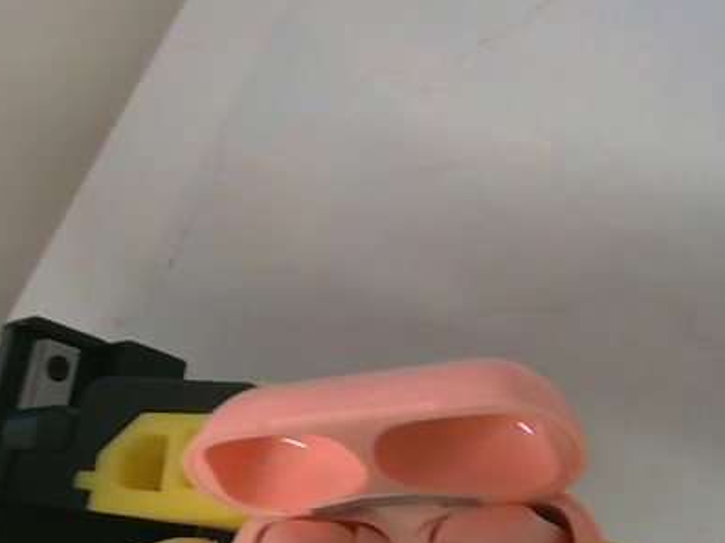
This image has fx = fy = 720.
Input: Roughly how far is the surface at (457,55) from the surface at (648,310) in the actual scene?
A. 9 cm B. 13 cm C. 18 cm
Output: C
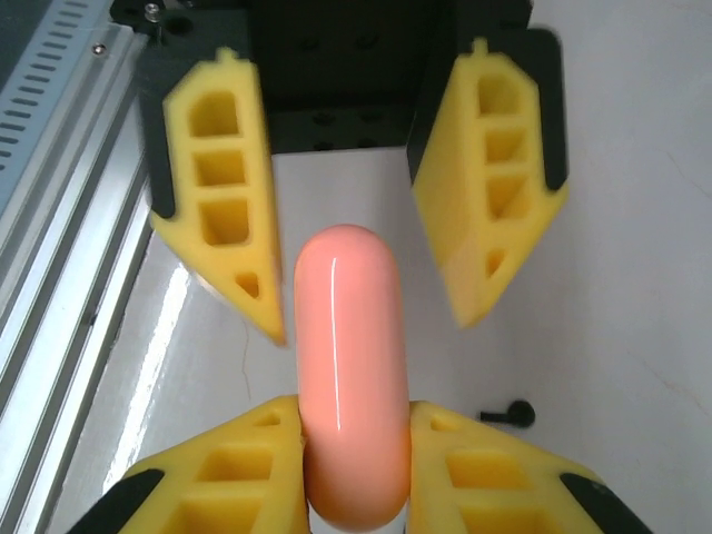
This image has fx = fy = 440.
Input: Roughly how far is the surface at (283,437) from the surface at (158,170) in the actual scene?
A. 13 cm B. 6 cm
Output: B
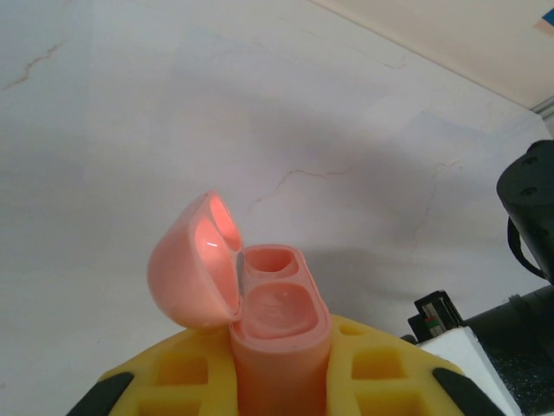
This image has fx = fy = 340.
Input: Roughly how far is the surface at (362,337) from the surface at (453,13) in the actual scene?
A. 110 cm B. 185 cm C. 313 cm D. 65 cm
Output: D
